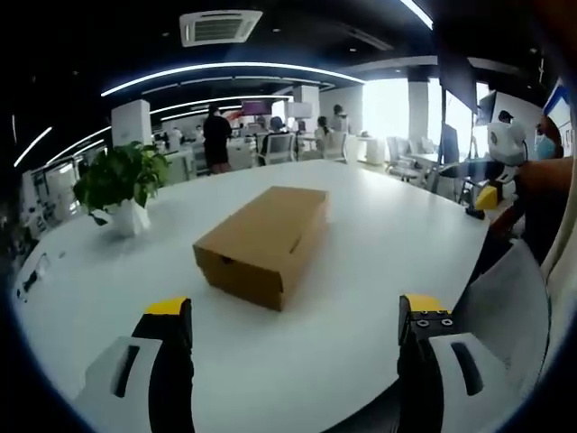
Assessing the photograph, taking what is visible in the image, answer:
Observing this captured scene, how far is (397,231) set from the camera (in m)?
0.456

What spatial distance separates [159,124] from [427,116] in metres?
8.123

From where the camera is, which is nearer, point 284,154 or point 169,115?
point 284,154

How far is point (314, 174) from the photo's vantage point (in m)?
0.974

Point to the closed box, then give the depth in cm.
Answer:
(262,242), 27.8 cm

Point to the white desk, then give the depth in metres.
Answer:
(378, 262), 0.353 metres

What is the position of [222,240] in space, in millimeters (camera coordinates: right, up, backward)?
(-115, -40, -282)

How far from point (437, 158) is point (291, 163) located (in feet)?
3.115

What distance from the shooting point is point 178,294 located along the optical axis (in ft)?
0.920

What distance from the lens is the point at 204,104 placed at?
205.73 inches

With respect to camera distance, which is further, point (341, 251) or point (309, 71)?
point (309, 71)

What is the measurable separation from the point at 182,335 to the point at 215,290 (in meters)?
0.265

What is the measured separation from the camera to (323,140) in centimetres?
310.1

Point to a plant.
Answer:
[123,185]

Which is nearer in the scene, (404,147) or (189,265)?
(189,265)

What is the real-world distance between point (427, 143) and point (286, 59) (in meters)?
3.837

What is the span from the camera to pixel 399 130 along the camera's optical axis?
4.190m

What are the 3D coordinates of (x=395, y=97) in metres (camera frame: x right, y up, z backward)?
(2.759, 3.230, -4.004)

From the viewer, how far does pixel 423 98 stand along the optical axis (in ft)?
11.069

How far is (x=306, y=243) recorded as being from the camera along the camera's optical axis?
0.325m
